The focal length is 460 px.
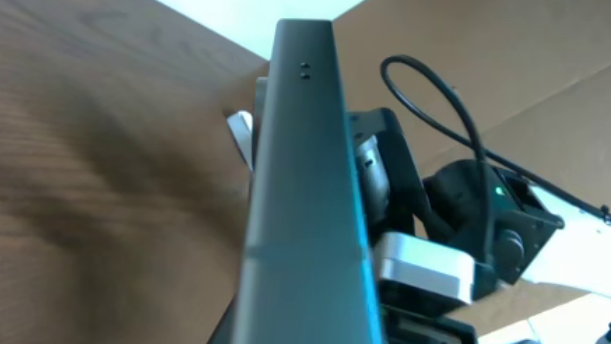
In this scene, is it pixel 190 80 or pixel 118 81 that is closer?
pixel 118 81

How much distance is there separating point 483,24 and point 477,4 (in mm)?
46

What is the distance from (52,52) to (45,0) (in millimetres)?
70

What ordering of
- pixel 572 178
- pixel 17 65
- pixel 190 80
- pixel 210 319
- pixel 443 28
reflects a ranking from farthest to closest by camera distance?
pixel 443 28 > pixel 572 178 > pixel 190 80 > pixel 17 65 > pixel 210 319

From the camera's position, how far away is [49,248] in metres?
0.326

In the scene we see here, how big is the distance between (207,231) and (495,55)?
760mm

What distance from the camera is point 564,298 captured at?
2.816 ft

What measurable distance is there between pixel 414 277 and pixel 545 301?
0.805 m

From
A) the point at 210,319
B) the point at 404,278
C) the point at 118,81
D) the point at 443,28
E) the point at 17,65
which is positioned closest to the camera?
the point at 210,319

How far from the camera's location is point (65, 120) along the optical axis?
0.400m

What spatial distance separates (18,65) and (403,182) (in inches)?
13.17

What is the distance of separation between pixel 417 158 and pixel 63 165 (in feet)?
2.608

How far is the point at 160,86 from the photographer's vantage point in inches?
23.29

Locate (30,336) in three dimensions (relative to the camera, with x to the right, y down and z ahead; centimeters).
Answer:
(-17.1, 10.2, 28.3)

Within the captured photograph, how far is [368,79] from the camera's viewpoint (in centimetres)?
107.1

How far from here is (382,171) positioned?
0.292 metres

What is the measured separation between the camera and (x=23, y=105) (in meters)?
0.364

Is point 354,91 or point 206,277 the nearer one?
point 206,277

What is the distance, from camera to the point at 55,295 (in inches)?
12.30

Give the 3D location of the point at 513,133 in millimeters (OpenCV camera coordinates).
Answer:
(446, -83, 968)

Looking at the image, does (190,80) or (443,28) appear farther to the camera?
(443,28)

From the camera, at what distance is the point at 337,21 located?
1099 mm

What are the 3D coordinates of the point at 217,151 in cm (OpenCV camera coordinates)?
(-12.7, -3.0, 65.5)
